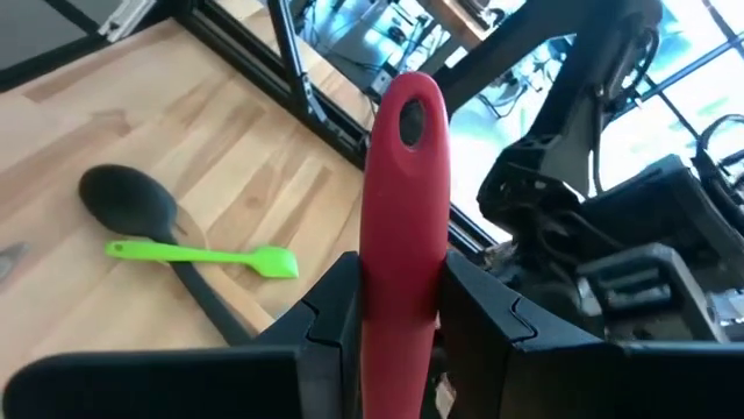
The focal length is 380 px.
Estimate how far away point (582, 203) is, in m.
0.24
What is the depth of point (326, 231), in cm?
52.8
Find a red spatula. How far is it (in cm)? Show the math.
Position in the image: (407, 170)
Edge pixels: (361, 244), (446, 248)
Span in the image = sqrt((446 - 361)^2 + (248 - 244)^2) = 85 px
Physical span: about 2.1 cm
Distance = focal length * physical span / span in the image = 380 * 2.1 / 85 = 9.4 cm
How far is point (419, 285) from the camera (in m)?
0.09
